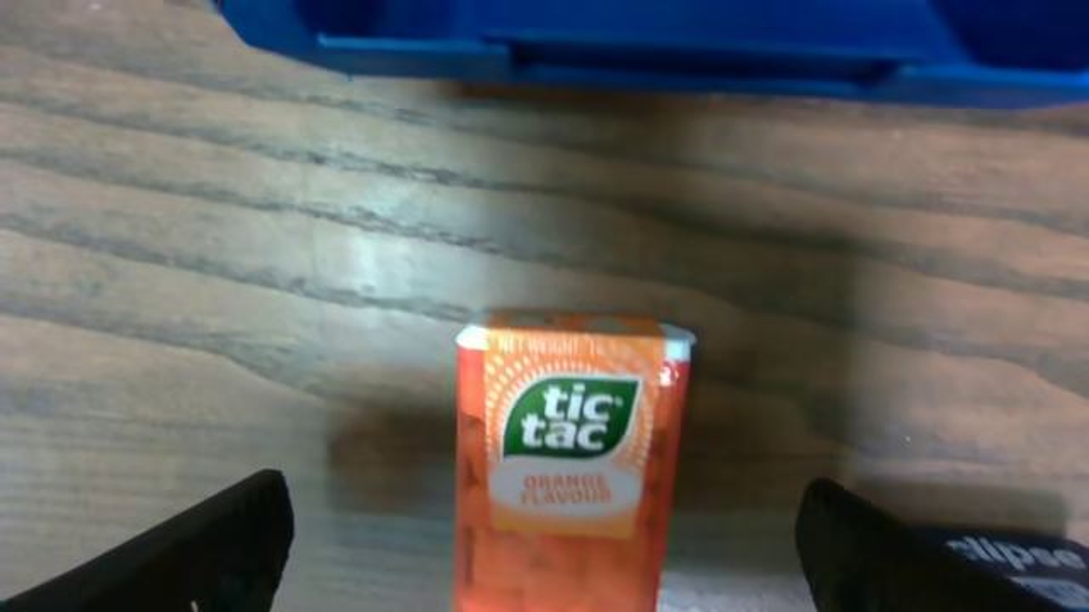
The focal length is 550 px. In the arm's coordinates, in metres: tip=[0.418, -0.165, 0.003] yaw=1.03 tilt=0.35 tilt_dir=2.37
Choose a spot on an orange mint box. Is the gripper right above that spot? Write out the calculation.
Orange mint box: pixel (572, 379)
Spot straight below the gripper: (533, 511)
Offset right in the picture ≈ 0.006 m
Offset up in the picture ≈ 0.025 m
Picture right, in the arm's axes = (cos(yaw), sin(yaw)) = (cos(1.03), sin(1.03)) = (0.515, 0.857)
Picture up, in the arm's axes = (-sin(yaw), cos(yaw)) = (-0.857, 0.515)
Move = offset right × picture right + offset up × picture up = 0.006 × (0.515, 0.857) + 0.025 × (-0.857, 0.515) = (-0.018, 0.018) m
Target = tip + move = (0.418, -0.165) + (-0.018, 0.018) = (0.400, -0.147) m
Length of the move = √((-0.018)² + 0.018²) = 0.025 m
Lined up (within 0.02 m)? 0.025 ≥ 0.02, so no
